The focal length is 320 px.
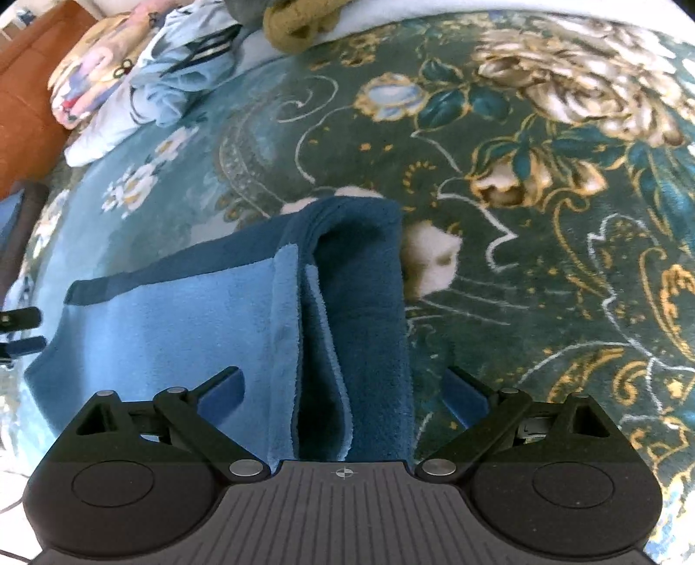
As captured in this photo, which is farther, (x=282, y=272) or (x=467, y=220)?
(x=467, y=220)

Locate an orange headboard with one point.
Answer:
[26, 87]

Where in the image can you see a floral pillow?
[91,83]

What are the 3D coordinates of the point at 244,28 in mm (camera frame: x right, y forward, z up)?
(-145, 335, 395)

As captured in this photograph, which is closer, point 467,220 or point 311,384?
point 311,384

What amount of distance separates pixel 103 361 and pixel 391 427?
0.224 meters

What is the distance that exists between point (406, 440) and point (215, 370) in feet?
0.344

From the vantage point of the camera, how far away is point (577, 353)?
0.141m

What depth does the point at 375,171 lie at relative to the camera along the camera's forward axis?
231 mm

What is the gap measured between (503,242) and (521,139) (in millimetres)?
95

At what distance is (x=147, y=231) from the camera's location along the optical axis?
12.88 inches

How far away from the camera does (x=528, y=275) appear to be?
165mm

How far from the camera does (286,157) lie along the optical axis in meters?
0.275

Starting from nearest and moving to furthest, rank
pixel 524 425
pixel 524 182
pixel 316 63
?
pixel 524 425
pixel 524 182
pixel 316 63

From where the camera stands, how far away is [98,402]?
2.65 inches

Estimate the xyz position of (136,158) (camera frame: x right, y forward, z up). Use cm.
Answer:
(-35.1, 43.1, 23.8)

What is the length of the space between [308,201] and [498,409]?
0.682 feet

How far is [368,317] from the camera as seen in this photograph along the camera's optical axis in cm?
16.1

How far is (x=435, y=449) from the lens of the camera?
15.4cm
